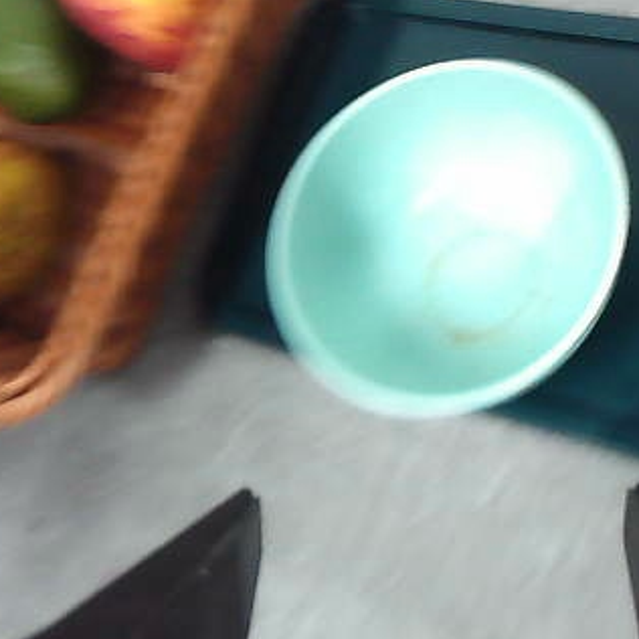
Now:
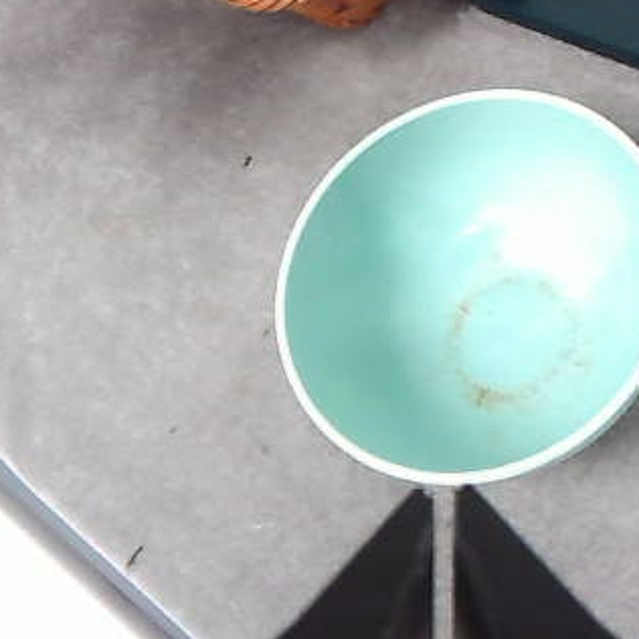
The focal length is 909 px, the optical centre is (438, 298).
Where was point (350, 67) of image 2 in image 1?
[119, 411]
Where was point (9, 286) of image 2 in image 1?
out of view
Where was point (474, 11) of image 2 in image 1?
[224, 339]
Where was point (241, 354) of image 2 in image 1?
out of view
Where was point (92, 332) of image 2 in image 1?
out of view
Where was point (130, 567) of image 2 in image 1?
out of view
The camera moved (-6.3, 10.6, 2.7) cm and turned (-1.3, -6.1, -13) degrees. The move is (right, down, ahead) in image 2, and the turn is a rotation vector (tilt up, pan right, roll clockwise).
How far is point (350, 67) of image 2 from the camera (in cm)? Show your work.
Same point in image 1: (119, 411)
Lens distortion: small
Corrected for the turn = (119, 411) rotated by (1.3, 6.1, 13) degrees = (210, 326)
Parallax in y = 326 - 67 = 259 px
Pixels from centre = 326 - 298 = 28 px
Depth = (focal length × move down - pixels from centre × move ahead) / parallax = (909 × 10.6 - 28 × 2.7) / 259 = (9635.4 - 75.6) / 259 = 9559.8 / 259 = 36.9 cm
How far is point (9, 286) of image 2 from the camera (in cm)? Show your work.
Same point in image 1: out of view, so can't triangulate
Estimated depth ≈ 39.3 cm
